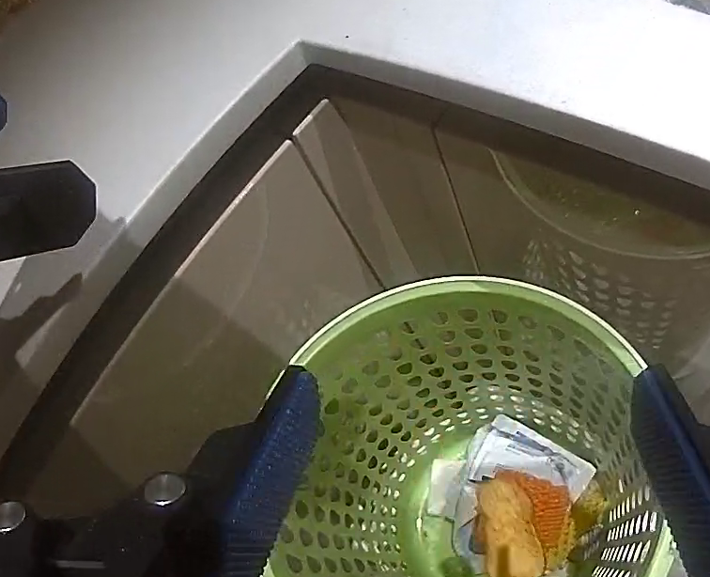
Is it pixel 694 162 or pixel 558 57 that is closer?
pixel 694 162

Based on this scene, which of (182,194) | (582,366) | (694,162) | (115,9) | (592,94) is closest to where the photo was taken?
(694,162)

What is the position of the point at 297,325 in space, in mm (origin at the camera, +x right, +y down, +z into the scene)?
(-43, 27, 423)

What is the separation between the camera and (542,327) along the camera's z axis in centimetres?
36.9

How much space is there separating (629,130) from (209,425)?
320 millimetres

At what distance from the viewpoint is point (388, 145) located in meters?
0.363

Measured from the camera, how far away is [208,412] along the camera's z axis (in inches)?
15.04

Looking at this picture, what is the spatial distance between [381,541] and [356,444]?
0.365ft

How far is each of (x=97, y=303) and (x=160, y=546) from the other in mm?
228

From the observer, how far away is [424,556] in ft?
1.771

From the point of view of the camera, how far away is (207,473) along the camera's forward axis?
92 mm

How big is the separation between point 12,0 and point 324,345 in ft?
1.954

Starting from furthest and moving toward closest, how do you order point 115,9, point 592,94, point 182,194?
point 115,9
point 182,194
point 592,94

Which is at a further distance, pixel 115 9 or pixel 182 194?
pixel 115 9

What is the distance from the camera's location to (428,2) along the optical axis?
284mm

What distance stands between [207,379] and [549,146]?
25.5 cm

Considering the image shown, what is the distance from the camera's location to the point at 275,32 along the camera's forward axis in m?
0.317

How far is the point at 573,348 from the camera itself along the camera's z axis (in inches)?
14.23

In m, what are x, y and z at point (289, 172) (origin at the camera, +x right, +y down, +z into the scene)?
(-0.042, -0.072, 0.359)

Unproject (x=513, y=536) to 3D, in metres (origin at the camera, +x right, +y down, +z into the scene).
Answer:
(0.127, 0.218, 0.457)

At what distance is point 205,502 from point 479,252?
0.358 metres

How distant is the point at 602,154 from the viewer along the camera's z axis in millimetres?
226
